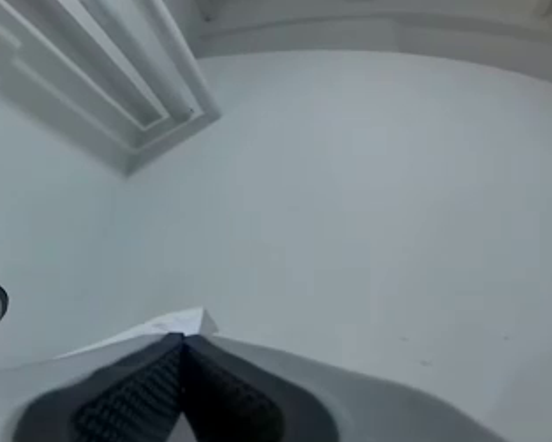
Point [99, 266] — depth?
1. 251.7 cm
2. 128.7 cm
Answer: 2.
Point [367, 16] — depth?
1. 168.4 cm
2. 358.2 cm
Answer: 1.
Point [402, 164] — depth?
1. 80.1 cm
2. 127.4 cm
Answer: 2.
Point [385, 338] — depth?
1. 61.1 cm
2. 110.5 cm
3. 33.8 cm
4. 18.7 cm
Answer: 2.
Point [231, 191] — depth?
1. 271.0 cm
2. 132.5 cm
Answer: 2.
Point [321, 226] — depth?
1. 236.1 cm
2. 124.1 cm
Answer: 2.
